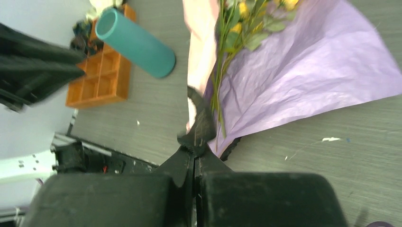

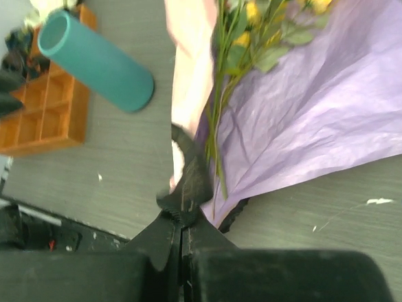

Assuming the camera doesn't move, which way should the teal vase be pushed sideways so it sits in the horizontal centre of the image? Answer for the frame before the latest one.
right

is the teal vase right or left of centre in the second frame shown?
left

